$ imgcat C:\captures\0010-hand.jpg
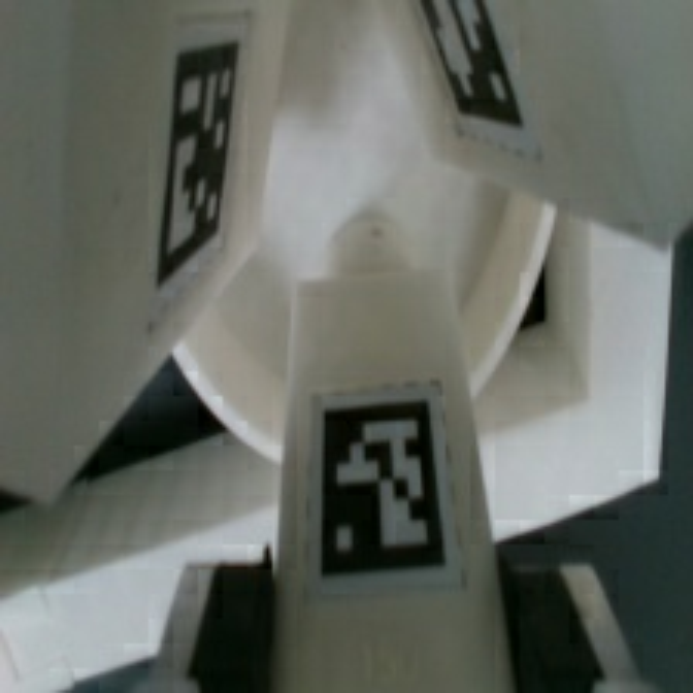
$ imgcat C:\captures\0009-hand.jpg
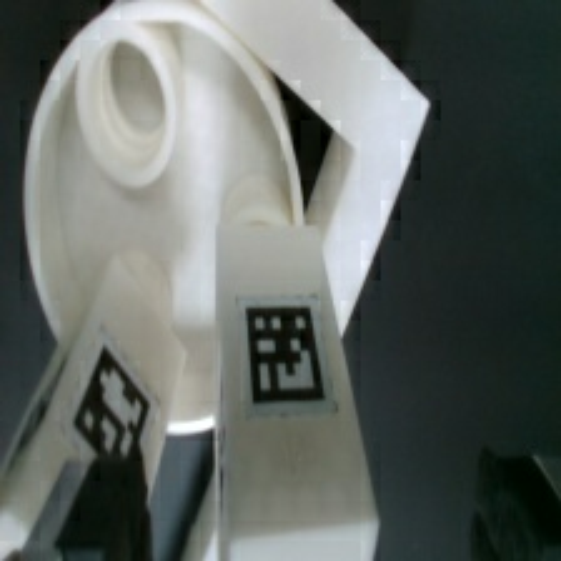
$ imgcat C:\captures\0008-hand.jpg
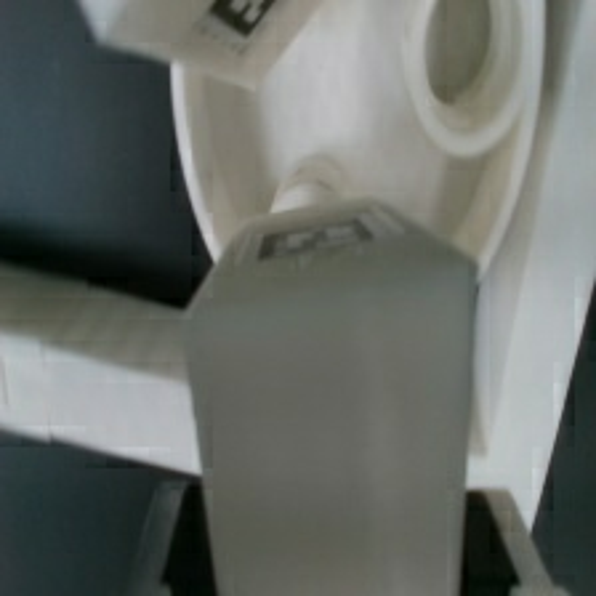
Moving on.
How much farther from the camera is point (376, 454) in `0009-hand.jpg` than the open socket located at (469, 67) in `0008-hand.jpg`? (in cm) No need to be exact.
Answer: 9 cm
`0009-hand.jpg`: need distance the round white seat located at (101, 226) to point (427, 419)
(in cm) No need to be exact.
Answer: 18 cm
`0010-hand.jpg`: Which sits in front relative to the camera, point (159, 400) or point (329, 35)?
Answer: point (329, 35)
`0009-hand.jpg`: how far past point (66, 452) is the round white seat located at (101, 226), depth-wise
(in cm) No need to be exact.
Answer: 5 cm
